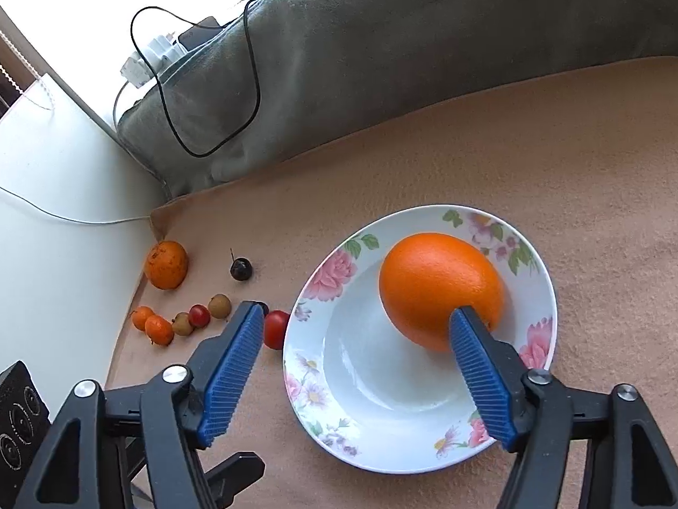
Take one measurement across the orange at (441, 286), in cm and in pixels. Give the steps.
True span ≈ 6.2 cm
Opposite edges: (386, 312), (490, 264)
Span in pixels = √((490 − 386)² + (312 − 264)²) = 115 px
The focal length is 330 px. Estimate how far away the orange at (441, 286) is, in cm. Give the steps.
Distance from the camera = focal length × true span / span in pixels = 330 × 6.2 / 115 = 17.8 cm
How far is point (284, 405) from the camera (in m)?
0.228
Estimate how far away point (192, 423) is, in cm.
6.1
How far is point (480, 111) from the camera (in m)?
0.292
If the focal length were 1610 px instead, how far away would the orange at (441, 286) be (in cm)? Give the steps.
Distance from the camera = focal length × true span / span in pixels = 1610 × 6.2 / 115 = 86.8 cm
